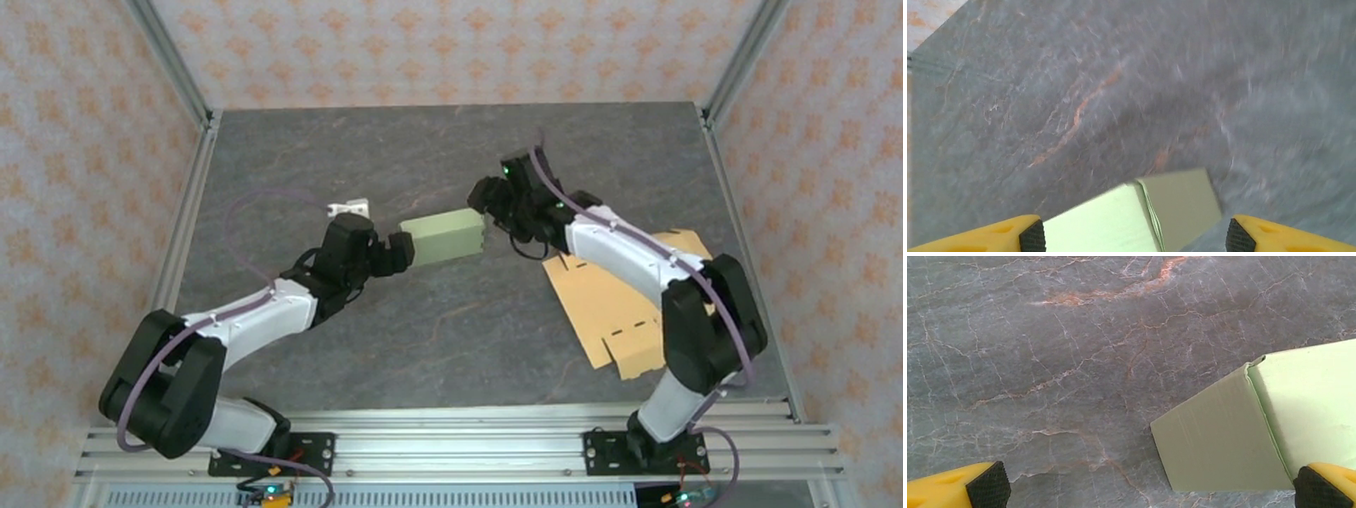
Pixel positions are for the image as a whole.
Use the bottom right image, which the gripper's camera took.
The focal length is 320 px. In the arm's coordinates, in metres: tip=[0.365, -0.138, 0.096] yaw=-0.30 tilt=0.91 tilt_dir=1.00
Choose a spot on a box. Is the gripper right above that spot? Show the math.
Box: pixel (1315, 416)
Where the gripper would land: (1099, 489)
Gap right in the image ≈ 0.053 m
Gap up in the image ≈ 0.019 m
Image right, in the arm's axes = (cos(yaw), sin(yaw)) = (cos(-0.30), sin(-0.30)) = (0.955, -0.296)
Image up, in the arm's axes = (-sin(yaw), cos(yaw)) = (0.296, 0.955)
Move = gap right × image right + gap up × image up = 0.053 × (0.955, -0.296) + 0.019 × (0.296, 0.955) = (0.056, 0.002) m
Goal = tip + move = (0.365, -0.138) + (0.056, 0.002) = (0.421, -0.136) m
Distance to move = √(0.056² + 0.002²) = 0.056 m
Lined up (within 0.02 m)? 0.056 ≥ 0.02, so no
